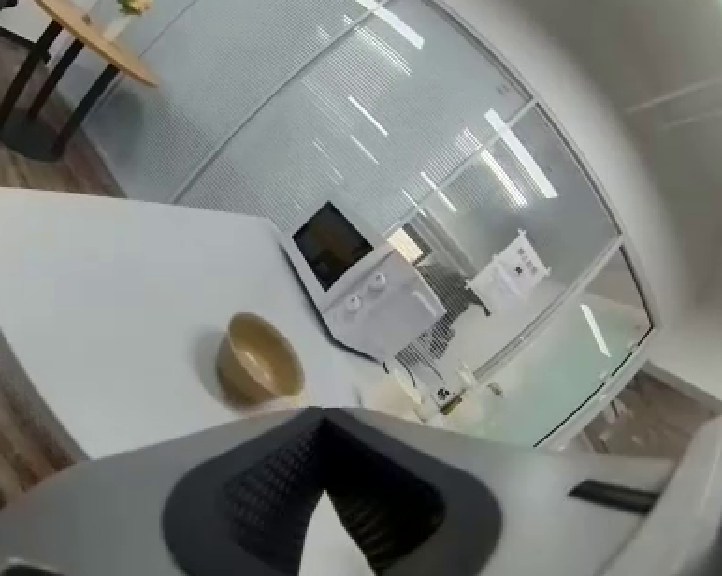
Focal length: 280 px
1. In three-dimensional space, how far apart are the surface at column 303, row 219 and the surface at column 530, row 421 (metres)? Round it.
2.34 metres
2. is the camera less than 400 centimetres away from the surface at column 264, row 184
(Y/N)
Y
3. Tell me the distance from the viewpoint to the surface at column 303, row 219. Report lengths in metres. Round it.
0.84 metres
